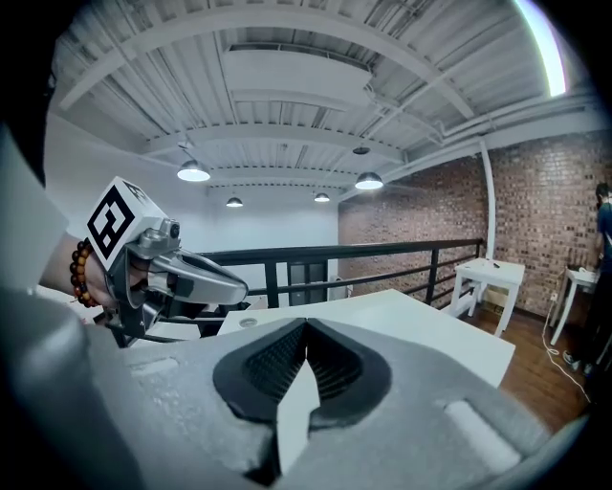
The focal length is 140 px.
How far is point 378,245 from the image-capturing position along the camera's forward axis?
0.845 m

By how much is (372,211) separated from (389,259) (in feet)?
5.056

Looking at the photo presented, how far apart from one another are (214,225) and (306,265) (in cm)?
408.3

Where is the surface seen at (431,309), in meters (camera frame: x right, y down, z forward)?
(0.486, 0.241, 0.441)

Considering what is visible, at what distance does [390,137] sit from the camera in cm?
216.2

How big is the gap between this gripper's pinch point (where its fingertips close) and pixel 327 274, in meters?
6.529

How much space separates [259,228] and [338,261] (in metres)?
3.753

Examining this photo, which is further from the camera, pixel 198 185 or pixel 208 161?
pixel 198 185

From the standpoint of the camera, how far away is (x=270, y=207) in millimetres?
5408

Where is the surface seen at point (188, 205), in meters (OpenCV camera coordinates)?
(-3.887, -1.406, 3.818)

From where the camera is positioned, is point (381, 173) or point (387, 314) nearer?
point (387, 314)

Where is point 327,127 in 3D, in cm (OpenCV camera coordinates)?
(33.5, -210.1, 207.6)

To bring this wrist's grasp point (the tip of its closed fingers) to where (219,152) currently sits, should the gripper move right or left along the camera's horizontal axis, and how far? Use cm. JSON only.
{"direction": "left", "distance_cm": 194.9}

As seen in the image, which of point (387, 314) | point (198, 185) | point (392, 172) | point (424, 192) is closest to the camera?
point (387, 314)

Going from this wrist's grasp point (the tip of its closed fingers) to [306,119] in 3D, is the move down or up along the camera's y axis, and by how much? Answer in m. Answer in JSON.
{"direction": "up", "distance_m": 2.113}

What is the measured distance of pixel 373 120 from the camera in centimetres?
174.9

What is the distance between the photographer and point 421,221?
254.0 cm

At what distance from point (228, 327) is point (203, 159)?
3928 millimetres

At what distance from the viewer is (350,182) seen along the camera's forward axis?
4351 mm

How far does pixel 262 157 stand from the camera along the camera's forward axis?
3.053 metres

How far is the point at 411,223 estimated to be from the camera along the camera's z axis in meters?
2.785

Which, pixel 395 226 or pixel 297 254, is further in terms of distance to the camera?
pixel 395 226

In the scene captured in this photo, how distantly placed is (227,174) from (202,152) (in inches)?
39.55

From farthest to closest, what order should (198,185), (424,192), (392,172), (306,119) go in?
(198,185)
(392,172)
(424,192)
(306,119)

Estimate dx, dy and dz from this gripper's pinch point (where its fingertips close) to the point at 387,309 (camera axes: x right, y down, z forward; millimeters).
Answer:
(320, 188, 397)

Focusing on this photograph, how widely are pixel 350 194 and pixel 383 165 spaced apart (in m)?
1.841

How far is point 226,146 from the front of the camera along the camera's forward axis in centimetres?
238.9
